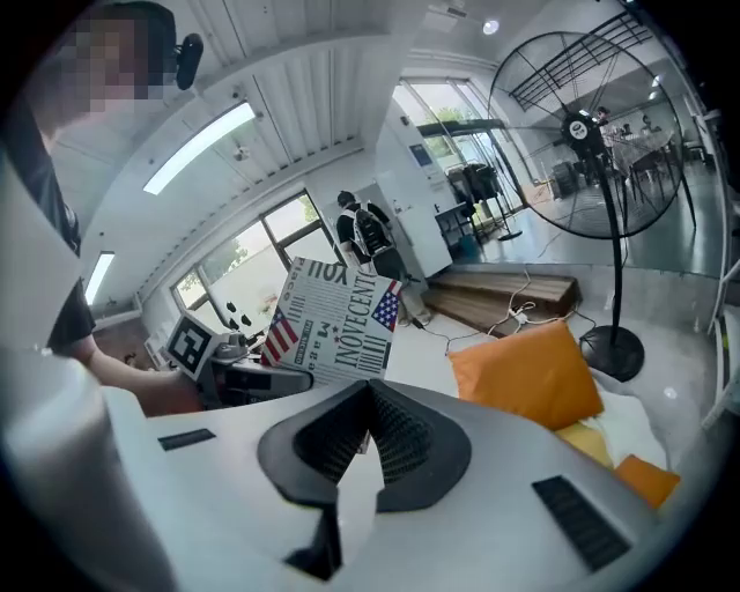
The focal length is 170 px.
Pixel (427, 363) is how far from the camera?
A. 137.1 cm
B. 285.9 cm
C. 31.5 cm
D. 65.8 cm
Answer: A. 137.1 cm
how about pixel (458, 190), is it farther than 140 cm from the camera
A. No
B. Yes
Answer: B. Yes
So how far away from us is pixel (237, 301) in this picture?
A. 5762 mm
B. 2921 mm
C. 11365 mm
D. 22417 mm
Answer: B. 2921 mm
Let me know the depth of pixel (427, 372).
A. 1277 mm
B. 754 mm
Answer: A. 1277 mm
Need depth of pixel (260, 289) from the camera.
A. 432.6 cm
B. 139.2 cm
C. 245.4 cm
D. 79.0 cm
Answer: C. 245.4 cm
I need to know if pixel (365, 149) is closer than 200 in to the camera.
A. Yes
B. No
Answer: A. Yes
